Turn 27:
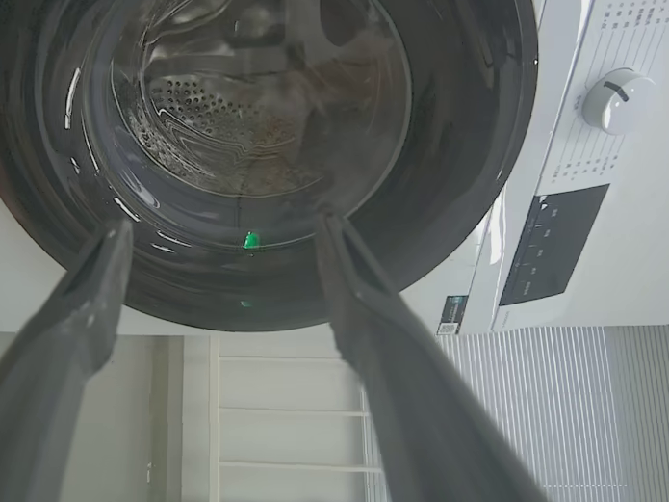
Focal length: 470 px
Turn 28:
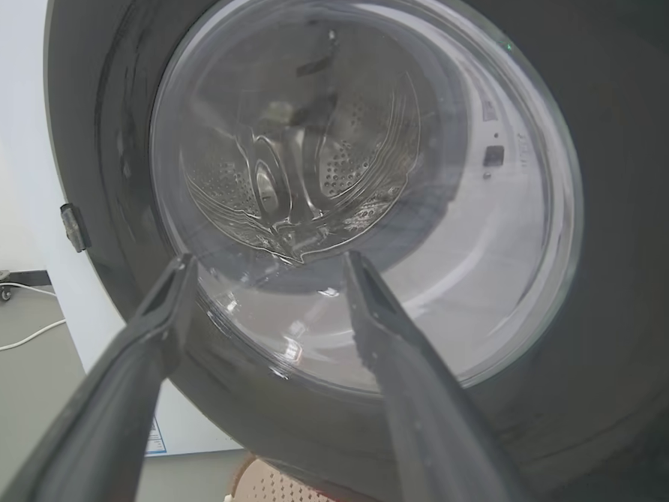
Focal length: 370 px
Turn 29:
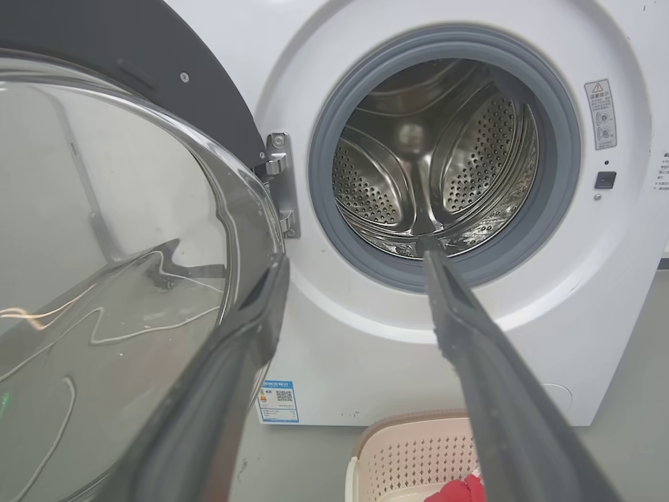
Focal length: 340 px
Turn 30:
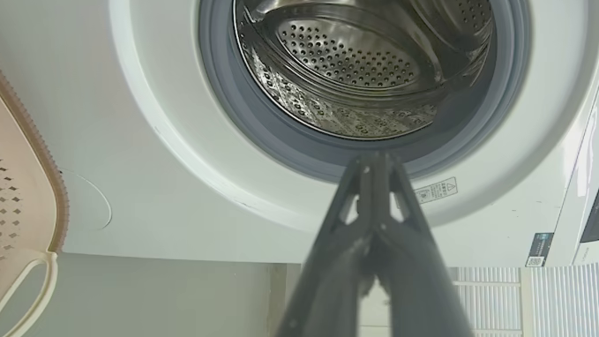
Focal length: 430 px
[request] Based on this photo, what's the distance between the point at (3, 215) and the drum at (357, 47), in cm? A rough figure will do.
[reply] around 60 cm
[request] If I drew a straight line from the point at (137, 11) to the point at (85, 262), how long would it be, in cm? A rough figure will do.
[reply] around 51 cm
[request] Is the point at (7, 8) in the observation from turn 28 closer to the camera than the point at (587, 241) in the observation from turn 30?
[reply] yes
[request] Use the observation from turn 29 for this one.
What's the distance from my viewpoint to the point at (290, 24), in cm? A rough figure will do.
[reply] around 36 cm
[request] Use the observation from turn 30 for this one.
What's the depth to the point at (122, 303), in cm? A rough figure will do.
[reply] around 92 cm
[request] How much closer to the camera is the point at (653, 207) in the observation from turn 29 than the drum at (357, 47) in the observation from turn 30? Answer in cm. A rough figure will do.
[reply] 45 cm
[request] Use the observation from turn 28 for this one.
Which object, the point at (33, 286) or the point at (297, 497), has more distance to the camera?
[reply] the point at (33, 286)
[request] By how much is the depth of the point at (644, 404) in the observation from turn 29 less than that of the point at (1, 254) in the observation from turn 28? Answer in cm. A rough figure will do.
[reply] 28 cm
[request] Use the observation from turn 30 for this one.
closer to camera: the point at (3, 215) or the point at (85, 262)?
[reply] the point at (3, 215)
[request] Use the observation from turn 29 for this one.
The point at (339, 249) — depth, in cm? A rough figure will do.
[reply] around 49 cm
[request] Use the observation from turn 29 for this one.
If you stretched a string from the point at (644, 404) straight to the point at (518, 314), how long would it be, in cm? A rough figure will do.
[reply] around 43 cm
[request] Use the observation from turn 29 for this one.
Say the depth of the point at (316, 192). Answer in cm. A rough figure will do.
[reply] around 46 cm
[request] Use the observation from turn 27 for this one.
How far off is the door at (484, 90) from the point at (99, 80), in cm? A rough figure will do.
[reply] around 35 cm
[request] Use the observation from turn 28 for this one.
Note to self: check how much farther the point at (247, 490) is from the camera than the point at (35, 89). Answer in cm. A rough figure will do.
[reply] around 16 cm
